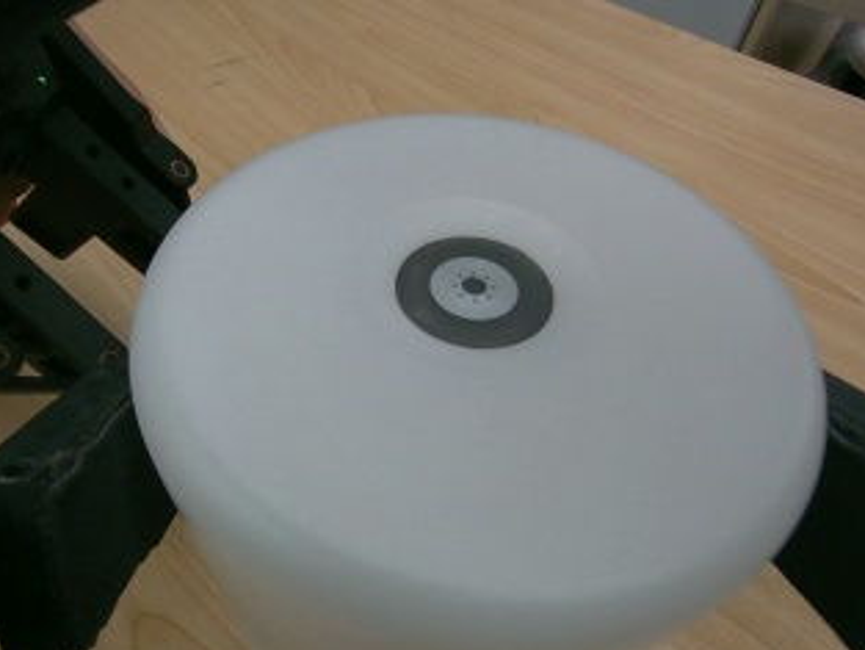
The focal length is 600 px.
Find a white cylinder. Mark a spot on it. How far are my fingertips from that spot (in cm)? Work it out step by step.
Where the fingertips would meet: pixel (441, 366), depth ≈ 11.2 cm
White cylinder: pixel (473, 402), depth ≈ 6.0 cm
Ahead = object depth - fingertip depth = 6.0 - 11.2 = -5.2 cm
Right of the fingertips ≈ -0.1 cm
Down from the fingertips ≈ 0.0 cm
Distance = √(ahead² + right² + down²) = √((-5.2)² + (-0.1)² + 0.0²) = 5.2 cm
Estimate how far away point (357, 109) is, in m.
0.34
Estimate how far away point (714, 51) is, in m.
0.41
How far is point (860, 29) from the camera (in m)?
1.55
